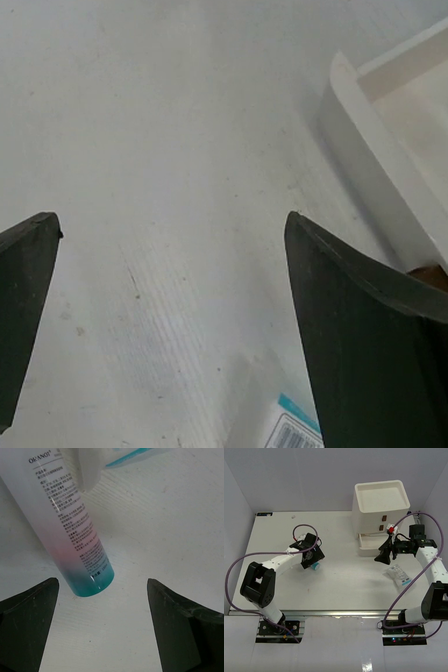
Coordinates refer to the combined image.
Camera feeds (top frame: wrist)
<question>how far till the fingertips are even with the open drawer at [446, 145]
Give it in mm. Just the number.</question>
<answer>127</answer>
<question>Find the left/right offset of the open drawer at [446, 145] relative to the tips of the gripper. Give it in mm.</question>
<answer>177 right</answer>
